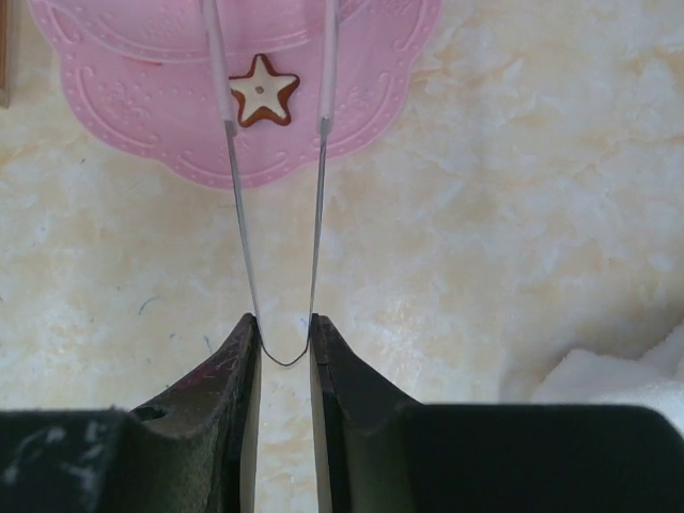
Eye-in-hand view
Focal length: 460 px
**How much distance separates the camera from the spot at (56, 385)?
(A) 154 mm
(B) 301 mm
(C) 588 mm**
(B) 301 mm

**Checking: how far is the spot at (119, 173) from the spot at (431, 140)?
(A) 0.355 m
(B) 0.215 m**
(B) 0.215 m

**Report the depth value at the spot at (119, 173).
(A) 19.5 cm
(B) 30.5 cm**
(B) 30.5 cm

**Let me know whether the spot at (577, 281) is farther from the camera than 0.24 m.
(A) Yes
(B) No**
(A) Yes

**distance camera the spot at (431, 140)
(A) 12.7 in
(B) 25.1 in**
(A) 12.7 in

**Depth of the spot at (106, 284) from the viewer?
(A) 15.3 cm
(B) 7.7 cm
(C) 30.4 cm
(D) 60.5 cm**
(C) 30.4 cm

